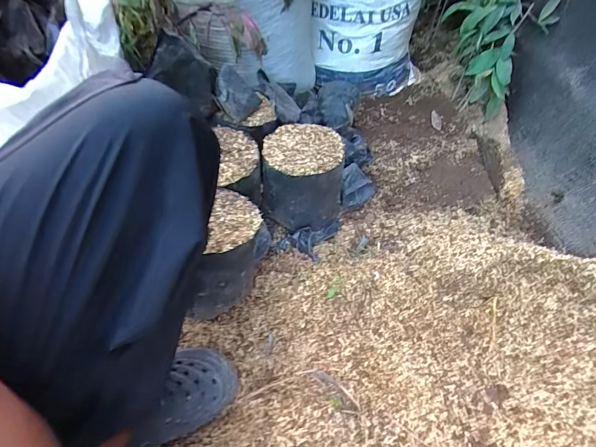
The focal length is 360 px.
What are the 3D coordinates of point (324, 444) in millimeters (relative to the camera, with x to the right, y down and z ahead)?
(36, 299, 490)

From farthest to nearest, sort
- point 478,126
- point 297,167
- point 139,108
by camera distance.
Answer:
point 478,126 → point 297,167 → point 139,108

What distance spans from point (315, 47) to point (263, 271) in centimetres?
78.8

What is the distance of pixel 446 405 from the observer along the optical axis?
576 millimetres

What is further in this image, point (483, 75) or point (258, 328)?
point (483, 75)

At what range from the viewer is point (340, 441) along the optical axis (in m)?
0.50

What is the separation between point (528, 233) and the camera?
88.8 centimetres

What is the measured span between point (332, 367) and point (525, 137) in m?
0.92

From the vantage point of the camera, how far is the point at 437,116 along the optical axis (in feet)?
3.93

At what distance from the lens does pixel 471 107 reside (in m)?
1.22

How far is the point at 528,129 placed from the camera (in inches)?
41.47

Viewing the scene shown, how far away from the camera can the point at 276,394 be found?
1.814 feet

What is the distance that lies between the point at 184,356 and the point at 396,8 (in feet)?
3.89

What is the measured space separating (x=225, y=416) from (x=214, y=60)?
32.26 inches

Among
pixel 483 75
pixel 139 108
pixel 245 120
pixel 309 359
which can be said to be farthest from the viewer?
pixel 483 75

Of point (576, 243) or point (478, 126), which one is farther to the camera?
point (478, 126)

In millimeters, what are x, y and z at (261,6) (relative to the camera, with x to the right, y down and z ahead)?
(-83, -496, 827)

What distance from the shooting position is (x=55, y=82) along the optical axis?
23.97 inches

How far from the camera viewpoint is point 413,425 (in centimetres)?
55.2

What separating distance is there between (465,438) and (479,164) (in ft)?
2.54

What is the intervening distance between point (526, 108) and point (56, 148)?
1226 millimetres

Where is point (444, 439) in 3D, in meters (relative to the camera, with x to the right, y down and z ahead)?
(0.223, 0.330, 0.551)

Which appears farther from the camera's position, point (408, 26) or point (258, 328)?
point (408, 26)
